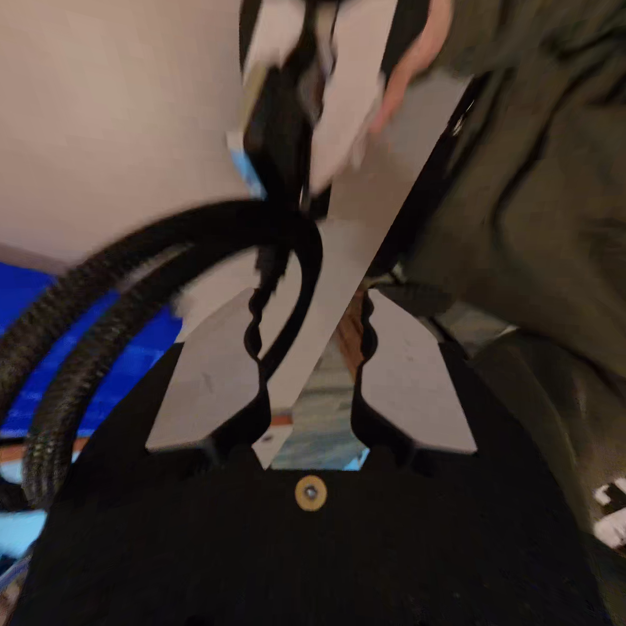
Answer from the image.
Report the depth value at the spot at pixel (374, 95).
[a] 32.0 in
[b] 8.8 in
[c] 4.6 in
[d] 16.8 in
[c] 4.6 in

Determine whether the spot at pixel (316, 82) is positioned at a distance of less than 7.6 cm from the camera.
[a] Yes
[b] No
[b] No

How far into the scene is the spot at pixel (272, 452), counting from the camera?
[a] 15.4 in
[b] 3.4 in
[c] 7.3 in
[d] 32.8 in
[d] 32.8 in

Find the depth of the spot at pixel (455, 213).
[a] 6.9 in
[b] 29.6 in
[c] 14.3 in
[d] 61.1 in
[c] 14.3 in

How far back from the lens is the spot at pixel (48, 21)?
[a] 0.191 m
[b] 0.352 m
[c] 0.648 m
[a] 0.191 m

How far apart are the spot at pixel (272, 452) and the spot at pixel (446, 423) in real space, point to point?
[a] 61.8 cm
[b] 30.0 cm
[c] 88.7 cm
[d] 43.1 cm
[c] 88.7 cm

